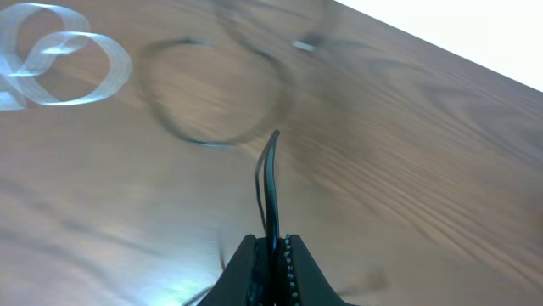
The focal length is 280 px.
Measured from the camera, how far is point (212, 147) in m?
0.435

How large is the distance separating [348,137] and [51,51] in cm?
51.5

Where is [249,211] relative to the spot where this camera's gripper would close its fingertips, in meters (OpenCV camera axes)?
(-0.036, 0.053, 0.318)

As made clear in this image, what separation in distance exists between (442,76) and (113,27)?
60.0cm

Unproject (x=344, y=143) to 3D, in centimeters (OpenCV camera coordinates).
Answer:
(11.7, -1.7, 45.6)

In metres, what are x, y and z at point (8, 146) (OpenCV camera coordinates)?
(-0.396, -0.010, 0.407)

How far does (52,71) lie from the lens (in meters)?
0.445

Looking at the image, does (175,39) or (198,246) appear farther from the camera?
(175,39)

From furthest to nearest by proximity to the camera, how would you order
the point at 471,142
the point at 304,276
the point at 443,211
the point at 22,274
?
the point at 471,142
the point at 443,211
the point at 22,274
the point at 304,276

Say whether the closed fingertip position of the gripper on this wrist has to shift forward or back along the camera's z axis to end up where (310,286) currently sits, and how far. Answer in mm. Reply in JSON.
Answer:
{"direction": "back", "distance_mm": 33}

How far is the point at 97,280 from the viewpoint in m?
0.371

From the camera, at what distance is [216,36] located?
0.491 meters

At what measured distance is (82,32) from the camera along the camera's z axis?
1.538 feet

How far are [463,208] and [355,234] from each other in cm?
18.9

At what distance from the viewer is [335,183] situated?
436 millimetres

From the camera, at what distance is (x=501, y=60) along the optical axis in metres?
0.491

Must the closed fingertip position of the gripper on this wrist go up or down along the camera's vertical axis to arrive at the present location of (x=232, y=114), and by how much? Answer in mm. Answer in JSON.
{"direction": "up", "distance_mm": 98}

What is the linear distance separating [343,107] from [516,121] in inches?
12.76

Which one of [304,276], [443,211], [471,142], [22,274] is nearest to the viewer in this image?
[304,276]

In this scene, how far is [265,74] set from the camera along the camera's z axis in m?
0.478

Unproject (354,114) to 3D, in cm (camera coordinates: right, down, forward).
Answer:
(13.8, -6.7, 47.2)

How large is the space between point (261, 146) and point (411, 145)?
25.3cm

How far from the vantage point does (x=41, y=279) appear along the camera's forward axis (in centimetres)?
36.6

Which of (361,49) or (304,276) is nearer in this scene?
(304,276)

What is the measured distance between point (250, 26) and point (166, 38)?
15.0 cm

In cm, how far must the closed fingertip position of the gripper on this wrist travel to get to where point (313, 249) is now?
33.5
